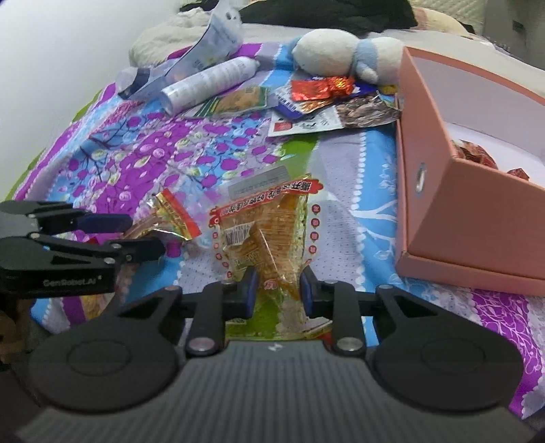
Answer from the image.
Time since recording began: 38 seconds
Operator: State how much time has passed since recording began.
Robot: 38 seconds
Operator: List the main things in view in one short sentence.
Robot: There are black gripper jaws, crumpled wrappers, an open pink box, a white cylindrical item and a patterned bed cover.
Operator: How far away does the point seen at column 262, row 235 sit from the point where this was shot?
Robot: 14.8 centimetres.
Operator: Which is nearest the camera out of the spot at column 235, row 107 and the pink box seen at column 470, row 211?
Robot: The pink box seen at column 470, row 211, by the look of it.
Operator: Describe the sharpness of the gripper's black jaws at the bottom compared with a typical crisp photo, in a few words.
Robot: Slightly soft and blurry
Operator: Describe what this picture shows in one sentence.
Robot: A black gripper reaches over a bed with a patterned purple and blue cover, where crumpled wrappers lie beside an open pink box.
